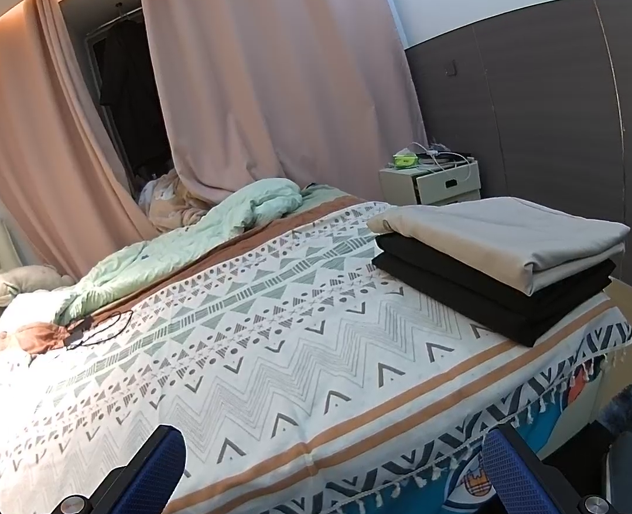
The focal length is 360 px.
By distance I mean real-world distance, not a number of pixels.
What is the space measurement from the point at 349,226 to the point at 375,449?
820mm

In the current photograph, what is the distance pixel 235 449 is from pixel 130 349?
1.884 ft

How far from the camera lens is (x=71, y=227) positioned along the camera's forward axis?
1.74 meters

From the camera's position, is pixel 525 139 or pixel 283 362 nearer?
pixel 283 362

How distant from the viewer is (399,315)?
59.9 cm

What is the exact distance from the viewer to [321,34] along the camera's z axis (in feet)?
5.95

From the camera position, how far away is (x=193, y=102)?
173.8 centimetres

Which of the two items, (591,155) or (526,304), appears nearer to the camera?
(526,304)

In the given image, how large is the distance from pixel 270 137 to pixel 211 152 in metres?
0.33

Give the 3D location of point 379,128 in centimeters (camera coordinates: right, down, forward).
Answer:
(36.3, -77.5, 202.3)

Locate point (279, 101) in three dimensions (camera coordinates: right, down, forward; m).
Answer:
(-0.204, -0.872, 1.865)

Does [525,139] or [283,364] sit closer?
[283,364]

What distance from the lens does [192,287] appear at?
3.572ft

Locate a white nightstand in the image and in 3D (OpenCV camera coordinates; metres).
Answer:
(431,181), at (0.578, -0.402, 1.755)

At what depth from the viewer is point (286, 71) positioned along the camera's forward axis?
1.82 metres

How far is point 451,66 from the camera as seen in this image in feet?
5.65

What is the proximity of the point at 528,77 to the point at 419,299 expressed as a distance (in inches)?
52.60

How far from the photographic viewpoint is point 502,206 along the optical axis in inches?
26.77
